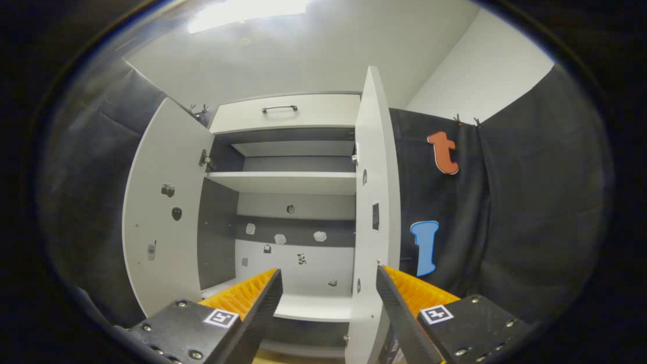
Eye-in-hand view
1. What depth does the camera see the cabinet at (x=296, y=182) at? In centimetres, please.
60.1
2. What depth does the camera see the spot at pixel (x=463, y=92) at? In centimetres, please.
113.6
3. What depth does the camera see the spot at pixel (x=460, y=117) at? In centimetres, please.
119.5
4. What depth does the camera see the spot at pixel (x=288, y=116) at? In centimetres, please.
57.0
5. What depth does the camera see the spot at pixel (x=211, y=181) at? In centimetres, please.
56.8
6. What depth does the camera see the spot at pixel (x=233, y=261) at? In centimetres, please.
68.7
